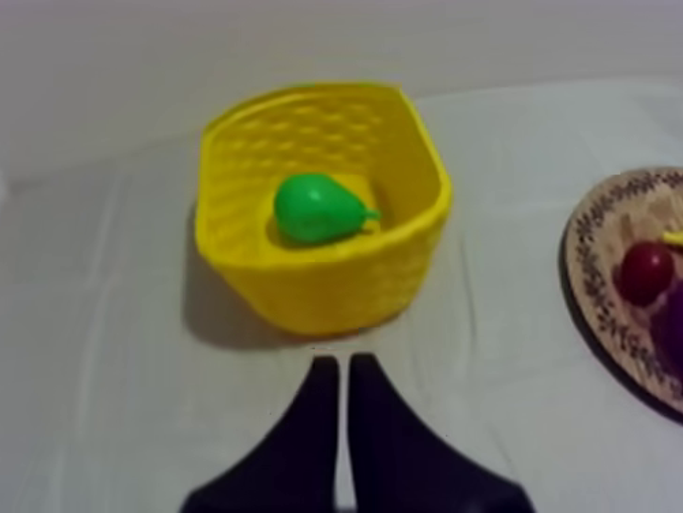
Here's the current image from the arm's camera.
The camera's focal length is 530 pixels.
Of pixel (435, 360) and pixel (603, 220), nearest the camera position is pixel (435, 360).
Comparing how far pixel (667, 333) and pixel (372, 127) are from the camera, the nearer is pixel (667, 333).
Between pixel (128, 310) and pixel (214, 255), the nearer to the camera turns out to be pixel (214, 255).
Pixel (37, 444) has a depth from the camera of 38 centimeters.
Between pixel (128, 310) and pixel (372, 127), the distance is 31 centimeters.
